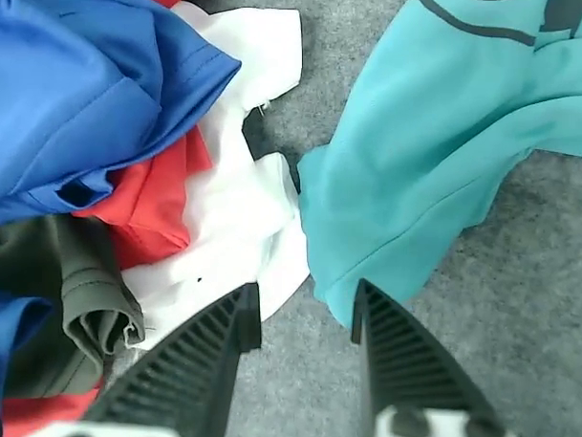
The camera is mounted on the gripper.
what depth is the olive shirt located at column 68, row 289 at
approx. 16.3 centimeters
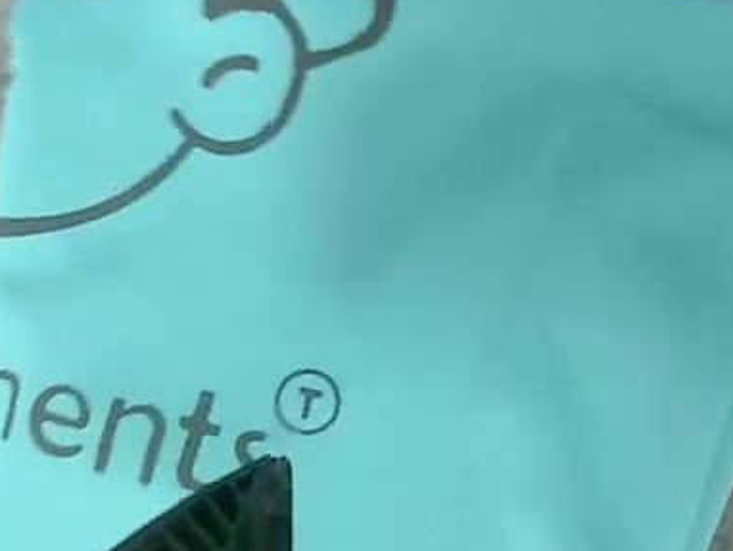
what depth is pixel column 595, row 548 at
approx. 16.5 centimeters
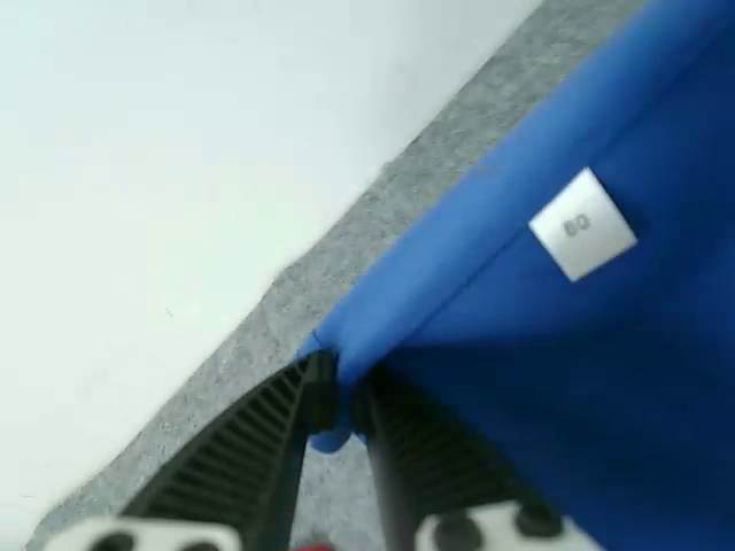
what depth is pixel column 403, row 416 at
approx. 10.7 centimeters
